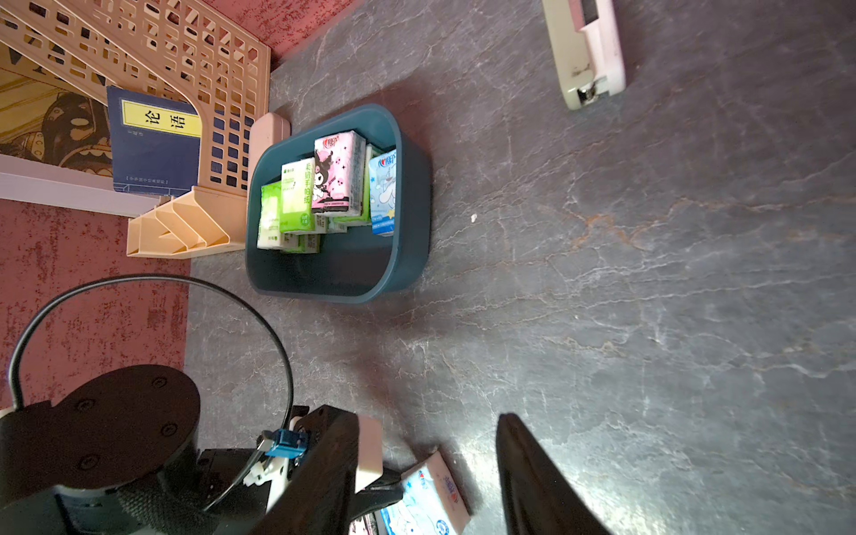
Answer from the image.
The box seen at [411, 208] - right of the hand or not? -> No.
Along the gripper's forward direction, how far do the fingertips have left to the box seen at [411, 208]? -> ~7.2 inches.
